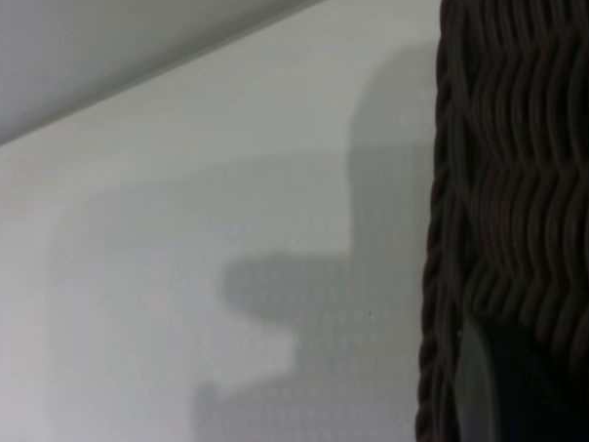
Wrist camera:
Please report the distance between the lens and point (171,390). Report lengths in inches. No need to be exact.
12 in.

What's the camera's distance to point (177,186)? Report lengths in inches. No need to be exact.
13 in.

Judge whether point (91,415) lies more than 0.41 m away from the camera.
Nope.

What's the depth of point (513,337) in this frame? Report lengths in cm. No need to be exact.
12 cm.

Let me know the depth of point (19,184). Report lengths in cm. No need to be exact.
33 cm.

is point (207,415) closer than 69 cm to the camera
Yep.

